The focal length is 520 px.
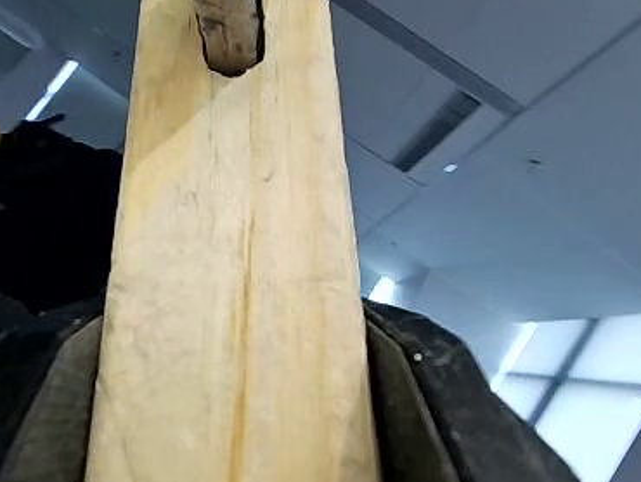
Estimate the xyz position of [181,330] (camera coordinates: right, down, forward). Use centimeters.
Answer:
(-2.1, 1.3, 7.5)

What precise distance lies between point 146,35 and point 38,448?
0.081 metres

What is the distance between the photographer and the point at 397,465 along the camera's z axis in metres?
0.066

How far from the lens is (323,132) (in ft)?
0.312

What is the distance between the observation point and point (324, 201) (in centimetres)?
8.8

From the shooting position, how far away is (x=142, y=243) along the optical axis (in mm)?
82

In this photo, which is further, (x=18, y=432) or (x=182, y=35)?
(x=182, y=35)

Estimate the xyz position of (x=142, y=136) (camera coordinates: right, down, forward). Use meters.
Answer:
(-0.032, -0.019, 0.092)

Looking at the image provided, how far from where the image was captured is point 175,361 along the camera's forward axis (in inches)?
2.86

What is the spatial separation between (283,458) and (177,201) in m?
0.045

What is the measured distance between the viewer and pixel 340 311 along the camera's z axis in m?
0.078

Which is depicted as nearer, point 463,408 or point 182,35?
point 463,408

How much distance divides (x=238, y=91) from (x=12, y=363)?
6.1 centimetres

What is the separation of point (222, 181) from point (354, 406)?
0.043 m

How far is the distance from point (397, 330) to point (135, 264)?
4.1 cm

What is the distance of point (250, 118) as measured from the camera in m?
0.096

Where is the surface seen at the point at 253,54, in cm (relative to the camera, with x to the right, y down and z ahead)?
(-1.3, -3.4, 9.9)

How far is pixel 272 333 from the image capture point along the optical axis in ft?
0.249

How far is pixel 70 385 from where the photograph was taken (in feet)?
0.213

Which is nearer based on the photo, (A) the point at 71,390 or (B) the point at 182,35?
(A) the point at 71,390

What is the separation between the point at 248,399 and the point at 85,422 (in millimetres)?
23
